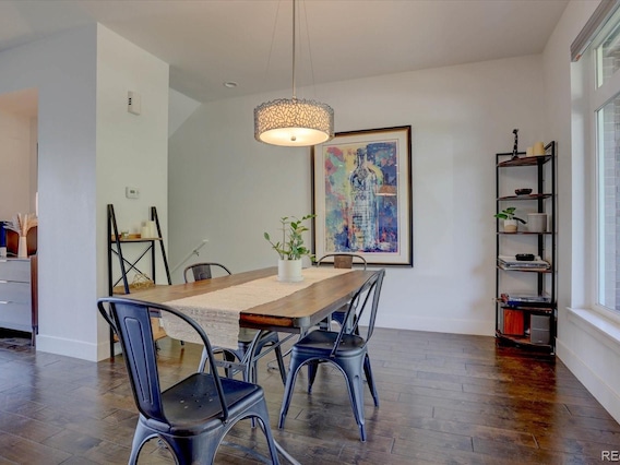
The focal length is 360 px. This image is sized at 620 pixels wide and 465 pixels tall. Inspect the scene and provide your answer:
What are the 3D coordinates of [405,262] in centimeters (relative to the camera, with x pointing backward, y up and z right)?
(-390, -33, 105)

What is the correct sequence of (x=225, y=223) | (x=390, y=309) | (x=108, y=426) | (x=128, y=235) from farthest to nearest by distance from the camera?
(x=225, y=223), (x=390, y=309), (x=128, y=235), (x=108, y=426)

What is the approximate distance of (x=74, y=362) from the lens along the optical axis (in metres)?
3.08

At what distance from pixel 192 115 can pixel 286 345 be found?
3.42 metres

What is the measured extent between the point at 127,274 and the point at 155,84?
1907mm

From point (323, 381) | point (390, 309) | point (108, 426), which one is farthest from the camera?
point (390, 309)

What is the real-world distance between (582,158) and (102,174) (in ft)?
12.7

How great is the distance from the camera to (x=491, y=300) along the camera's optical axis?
3.64 meters

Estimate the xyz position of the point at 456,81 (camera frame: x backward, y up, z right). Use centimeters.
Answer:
(-376, 160, 156)

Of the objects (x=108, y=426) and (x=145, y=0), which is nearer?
(x=108, y=426)

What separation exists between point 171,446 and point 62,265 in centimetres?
275

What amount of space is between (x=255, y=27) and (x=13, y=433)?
326 cm

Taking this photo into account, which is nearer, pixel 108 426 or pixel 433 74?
pixel 108 426

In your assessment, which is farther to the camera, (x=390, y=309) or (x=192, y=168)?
(x=192, y=168)

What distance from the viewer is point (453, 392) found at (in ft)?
7.74

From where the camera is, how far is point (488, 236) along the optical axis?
364 centimetres

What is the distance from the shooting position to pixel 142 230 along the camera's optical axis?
3.50 meters

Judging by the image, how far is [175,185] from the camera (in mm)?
5172

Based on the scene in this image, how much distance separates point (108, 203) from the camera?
3234 mm

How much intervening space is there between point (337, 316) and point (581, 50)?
2593 millimetres

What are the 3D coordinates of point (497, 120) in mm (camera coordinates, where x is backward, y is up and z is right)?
(-3616, 1141, 1913)

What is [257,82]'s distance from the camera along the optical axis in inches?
169

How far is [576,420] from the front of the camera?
6.46ft
